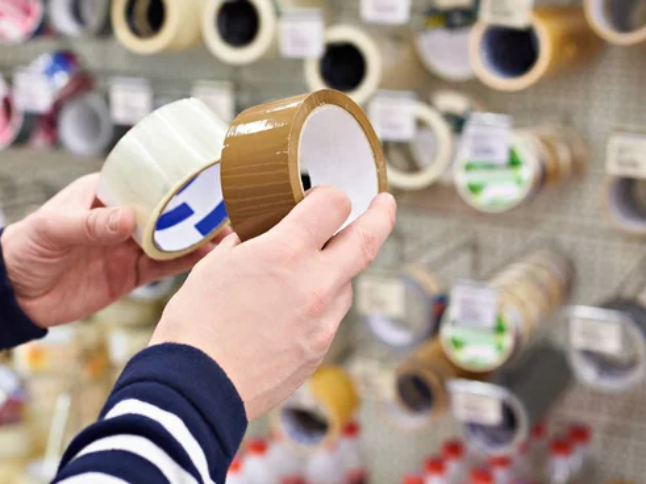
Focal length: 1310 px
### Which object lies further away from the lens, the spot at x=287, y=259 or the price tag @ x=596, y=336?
The price tag @ x=596, y=336

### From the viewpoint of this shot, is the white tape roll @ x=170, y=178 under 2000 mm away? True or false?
True

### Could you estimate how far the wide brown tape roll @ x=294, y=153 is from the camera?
About 721 mm

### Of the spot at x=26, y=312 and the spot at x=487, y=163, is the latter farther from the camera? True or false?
True

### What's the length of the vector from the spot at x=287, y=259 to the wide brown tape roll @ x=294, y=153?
About 72 mm

